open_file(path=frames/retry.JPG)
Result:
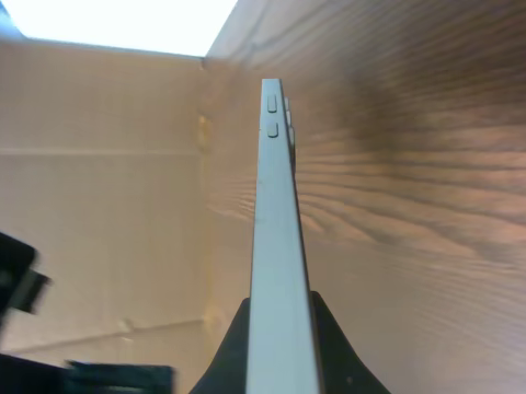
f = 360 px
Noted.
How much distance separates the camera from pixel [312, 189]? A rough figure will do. 14 in
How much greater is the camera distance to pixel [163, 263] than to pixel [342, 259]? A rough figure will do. 18 in
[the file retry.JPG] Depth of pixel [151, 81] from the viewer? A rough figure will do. 30 in
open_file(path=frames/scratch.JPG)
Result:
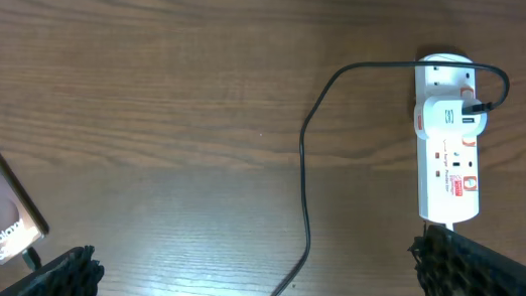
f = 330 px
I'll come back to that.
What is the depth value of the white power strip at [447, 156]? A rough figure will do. 16 in
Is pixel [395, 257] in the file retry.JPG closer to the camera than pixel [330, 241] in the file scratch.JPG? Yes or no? yes
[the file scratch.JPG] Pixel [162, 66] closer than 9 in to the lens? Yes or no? no
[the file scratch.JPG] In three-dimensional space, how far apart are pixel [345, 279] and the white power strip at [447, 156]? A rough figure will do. 8 in
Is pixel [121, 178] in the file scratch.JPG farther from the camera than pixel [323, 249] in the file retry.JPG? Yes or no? yes
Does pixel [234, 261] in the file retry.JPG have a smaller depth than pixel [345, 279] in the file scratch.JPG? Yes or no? no
